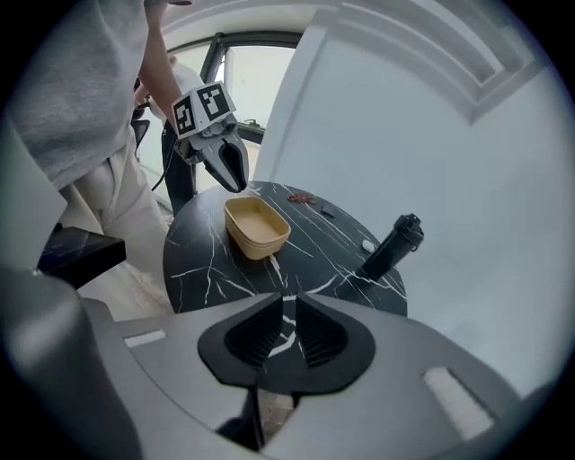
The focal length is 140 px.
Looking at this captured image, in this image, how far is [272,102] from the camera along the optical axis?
99.8cm

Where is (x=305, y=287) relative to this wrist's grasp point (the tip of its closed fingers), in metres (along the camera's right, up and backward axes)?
(0.043, -0.081, -0.172)

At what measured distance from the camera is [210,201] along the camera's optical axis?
0.40m

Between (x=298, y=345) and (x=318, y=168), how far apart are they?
761 millimetres

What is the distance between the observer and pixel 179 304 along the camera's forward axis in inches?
6.43

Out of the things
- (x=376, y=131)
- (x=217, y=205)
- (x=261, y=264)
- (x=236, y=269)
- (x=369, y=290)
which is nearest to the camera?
(x=236, y=269)

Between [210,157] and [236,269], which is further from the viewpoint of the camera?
[236,269]

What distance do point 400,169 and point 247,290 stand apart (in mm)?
865

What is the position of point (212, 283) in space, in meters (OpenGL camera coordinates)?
(-0.139, -0.103, -0.216)

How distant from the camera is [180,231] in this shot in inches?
10.65

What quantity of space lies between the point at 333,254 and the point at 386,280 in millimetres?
215

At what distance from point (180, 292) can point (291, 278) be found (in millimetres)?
217

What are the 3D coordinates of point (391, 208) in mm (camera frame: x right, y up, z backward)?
(598, 103, -682)

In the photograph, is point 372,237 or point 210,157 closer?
point 210,157

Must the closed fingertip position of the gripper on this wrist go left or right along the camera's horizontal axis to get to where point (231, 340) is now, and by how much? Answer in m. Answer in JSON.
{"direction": "left", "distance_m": 0.022}

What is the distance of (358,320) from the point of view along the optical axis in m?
0.06

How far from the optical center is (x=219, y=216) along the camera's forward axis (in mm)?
361

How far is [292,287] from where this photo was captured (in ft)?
0.88

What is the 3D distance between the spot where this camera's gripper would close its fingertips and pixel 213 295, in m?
0.17

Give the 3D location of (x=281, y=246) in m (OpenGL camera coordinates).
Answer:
(-0.019, -0.050, -0.331)

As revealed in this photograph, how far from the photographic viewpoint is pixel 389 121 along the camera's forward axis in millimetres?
486

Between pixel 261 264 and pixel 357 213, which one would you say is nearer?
pixel 261 264

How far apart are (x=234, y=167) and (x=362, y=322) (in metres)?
0.31

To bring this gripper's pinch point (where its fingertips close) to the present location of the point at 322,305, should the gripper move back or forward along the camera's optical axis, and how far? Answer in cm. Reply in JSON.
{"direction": "back", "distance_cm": 2.5}

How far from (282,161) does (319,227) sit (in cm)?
48.2

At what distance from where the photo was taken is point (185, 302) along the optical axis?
0.560ft

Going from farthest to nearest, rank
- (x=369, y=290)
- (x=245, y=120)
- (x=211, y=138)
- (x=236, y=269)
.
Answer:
(x=245, y=120)
(x=369, y=290)
(x=236, y=269)
(x=211, y=138)
